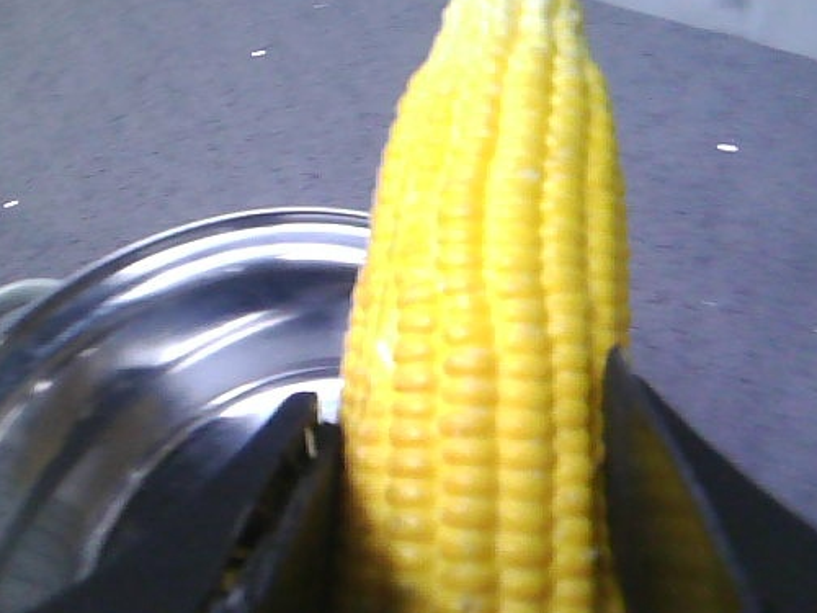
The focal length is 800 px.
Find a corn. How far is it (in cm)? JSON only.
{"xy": [491, 313], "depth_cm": 10.1}
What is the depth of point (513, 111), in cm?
11.5
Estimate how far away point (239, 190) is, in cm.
51.8
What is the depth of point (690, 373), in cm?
39.1
